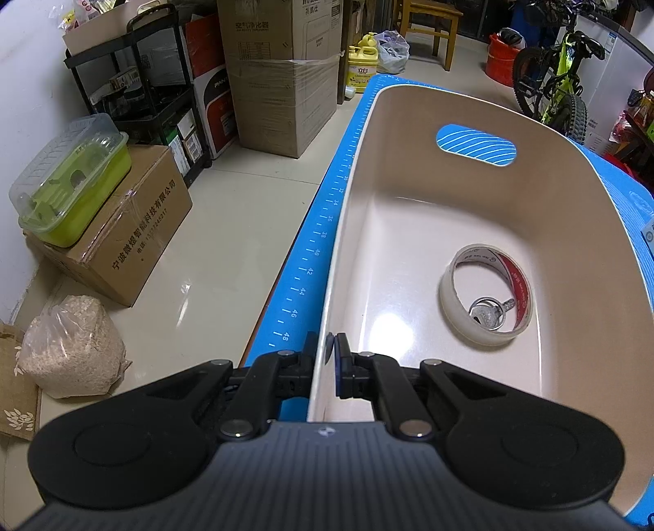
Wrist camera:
The distance from the camera to the beige bin at (564, 172) is 20.8 cm.
The range from the camera to the point at (246, 469) is 4.4 cm.
Compared with the point at (589, 266), the point at (126, 234) is farther from the lens by 45.0 cm.
The point at (570, 197) appears at a camera distance of 20.7 cm.
The depth of the point at (142, 220) minus the depth of the point at (571, 195) comes out to 47.9 cm.
